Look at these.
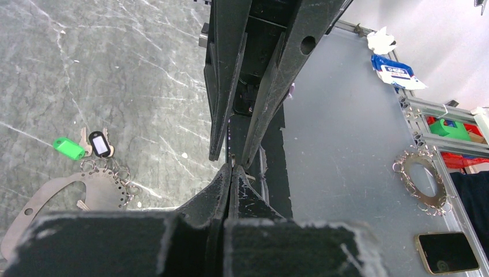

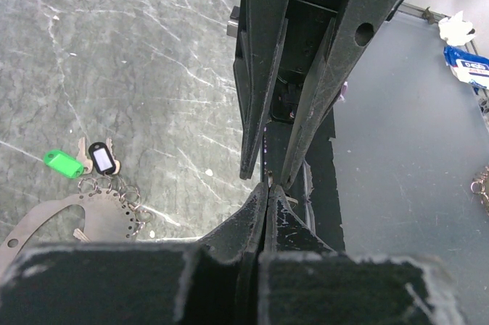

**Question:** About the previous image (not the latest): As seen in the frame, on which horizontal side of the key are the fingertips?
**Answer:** right

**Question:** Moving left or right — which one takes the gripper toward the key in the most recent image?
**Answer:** left

